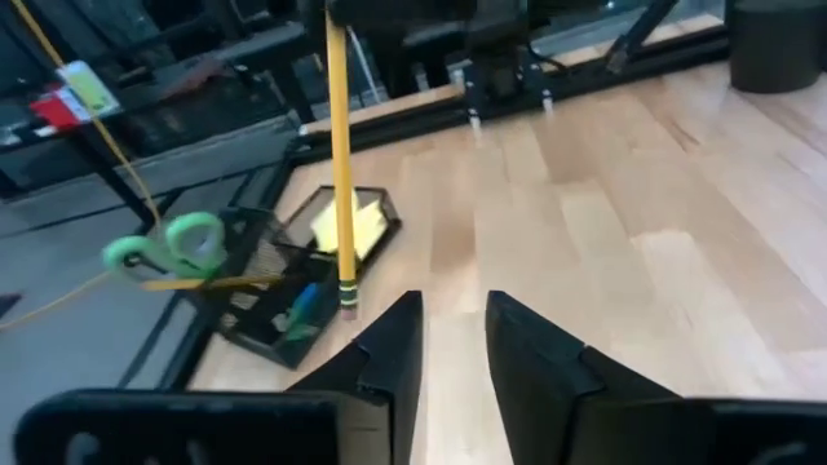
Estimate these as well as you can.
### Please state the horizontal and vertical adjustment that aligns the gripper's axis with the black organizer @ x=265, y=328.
Left by 15.7 cm / down by 16.5 cm.

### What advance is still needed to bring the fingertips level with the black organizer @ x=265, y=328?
25.1 cm.

